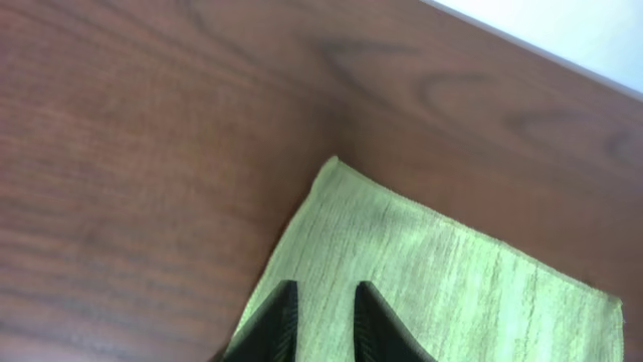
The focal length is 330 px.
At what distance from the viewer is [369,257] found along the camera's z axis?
0.23 m

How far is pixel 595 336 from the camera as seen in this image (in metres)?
0.27

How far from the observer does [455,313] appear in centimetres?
23.8

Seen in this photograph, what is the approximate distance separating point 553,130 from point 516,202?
10.2 cm

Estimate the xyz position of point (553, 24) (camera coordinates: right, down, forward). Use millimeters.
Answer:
(253, -173, 355)

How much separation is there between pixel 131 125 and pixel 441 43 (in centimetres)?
27.3

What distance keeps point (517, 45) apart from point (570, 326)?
27.6 cm

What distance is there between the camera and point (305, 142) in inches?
9.38

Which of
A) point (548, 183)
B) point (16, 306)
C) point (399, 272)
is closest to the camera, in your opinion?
point (16, 306)

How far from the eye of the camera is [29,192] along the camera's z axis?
0.18 m

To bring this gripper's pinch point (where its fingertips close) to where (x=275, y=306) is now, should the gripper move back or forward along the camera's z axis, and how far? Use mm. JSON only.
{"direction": "back", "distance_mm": 20}

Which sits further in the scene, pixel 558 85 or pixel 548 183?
pixel 558 85

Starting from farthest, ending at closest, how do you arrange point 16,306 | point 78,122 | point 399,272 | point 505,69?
1. point 505,69
2. point 399,272
3. point 78,122
4. point 16,306

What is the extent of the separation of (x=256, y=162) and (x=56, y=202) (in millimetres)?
115

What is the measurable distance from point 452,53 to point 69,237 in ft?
1.09

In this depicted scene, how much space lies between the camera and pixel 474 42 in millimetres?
324

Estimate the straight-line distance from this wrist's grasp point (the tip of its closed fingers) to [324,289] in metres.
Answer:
0.12

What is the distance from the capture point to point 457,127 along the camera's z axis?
288mm

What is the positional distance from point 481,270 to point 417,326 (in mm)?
72

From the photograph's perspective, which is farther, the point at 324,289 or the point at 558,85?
the point at 558,85

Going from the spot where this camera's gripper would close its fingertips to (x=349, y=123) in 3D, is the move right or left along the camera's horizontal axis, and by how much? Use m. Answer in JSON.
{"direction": "right", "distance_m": 0.021}

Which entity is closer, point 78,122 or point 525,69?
point 78,122

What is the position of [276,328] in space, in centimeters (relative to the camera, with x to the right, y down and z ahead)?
(-1.0, 3.0, 6.7)

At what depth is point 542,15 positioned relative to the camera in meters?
0.35

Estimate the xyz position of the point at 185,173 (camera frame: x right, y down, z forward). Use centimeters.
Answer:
(-8.8, -0.5, 20.7)

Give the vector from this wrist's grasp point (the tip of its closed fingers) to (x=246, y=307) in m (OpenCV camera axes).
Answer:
(-0.046, 0.043, 0.102)

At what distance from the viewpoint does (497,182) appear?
0.939ft
